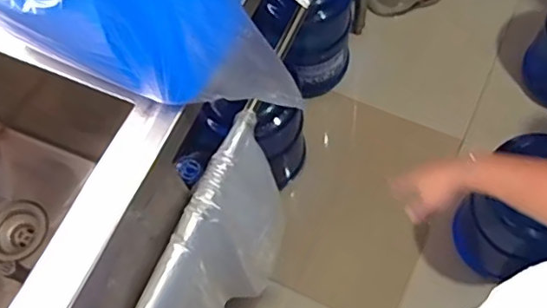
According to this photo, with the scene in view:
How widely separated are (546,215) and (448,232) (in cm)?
89.1

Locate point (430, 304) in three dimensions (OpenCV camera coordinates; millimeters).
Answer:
(407, 391, 1381)

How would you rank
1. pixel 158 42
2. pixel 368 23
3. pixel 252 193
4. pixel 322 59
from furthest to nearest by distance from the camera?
pixel 368 23 → pixel 322 59 → pixel 252 193 → pixel 158 42

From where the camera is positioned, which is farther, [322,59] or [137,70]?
[322,59]

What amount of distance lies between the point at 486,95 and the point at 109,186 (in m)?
1.12

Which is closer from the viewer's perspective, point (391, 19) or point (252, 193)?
point (252, 193)

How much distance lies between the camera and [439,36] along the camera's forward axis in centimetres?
173.6

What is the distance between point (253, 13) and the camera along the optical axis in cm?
134.3

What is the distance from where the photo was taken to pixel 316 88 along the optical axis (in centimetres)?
156.9

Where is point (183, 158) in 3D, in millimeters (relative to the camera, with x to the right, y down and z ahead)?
(-175, 9, 1078)

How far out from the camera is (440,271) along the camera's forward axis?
1.38 metres

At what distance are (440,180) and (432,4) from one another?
1232mm

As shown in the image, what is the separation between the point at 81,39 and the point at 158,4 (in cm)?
10.1

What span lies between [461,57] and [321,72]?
1.727 feet

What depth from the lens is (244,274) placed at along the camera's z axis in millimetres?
1106

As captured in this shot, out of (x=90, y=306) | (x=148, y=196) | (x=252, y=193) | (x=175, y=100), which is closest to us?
(x=175, y=100)

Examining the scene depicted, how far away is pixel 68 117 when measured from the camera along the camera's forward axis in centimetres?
105.3

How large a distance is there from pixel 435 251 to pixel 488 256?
14.9cm

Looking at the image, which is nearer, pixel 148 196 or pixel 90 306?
pixel 90 306

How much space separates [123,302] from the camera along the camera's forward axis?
847 millimetres

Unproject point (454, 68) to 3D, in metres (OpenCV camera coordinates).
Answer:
(0.584, -0.272, 1.742)

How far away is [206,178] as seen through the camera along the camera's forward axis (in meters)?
0.94

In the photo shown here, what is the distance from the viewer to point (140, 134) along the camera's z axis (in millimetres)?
841
